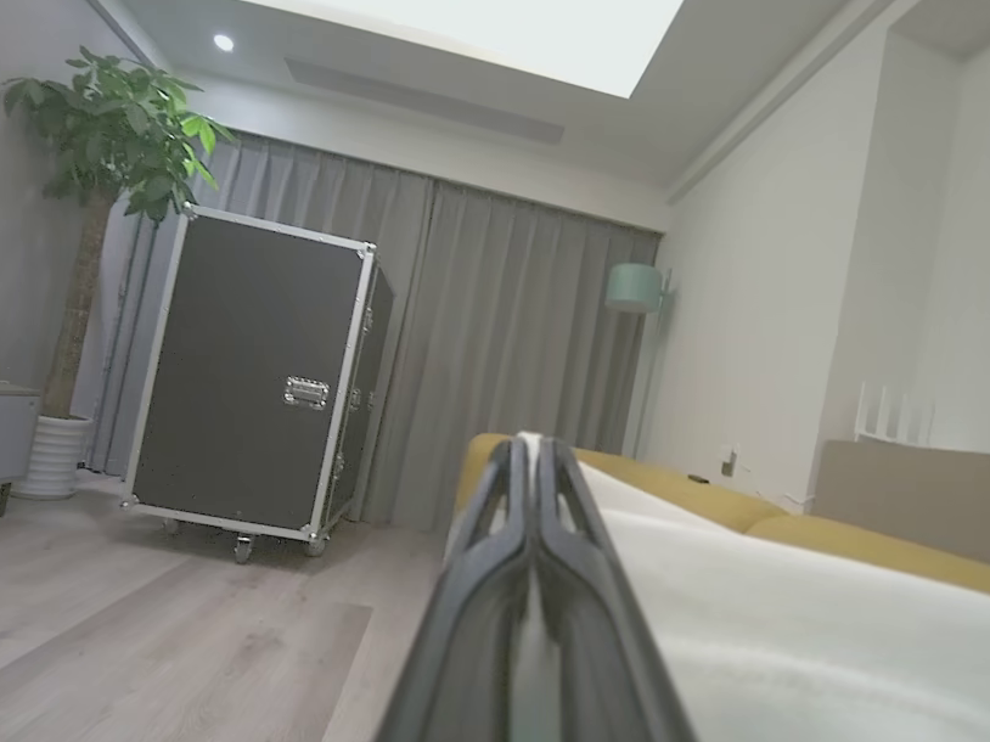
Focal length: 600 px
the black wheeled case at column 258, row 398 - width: 0.72 metres
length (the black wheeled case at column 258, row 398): 1.16 metres
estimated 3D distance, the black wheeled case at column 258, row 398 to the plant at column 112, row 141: 1.30 metres
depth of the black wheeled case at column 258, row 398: 2.22 metres
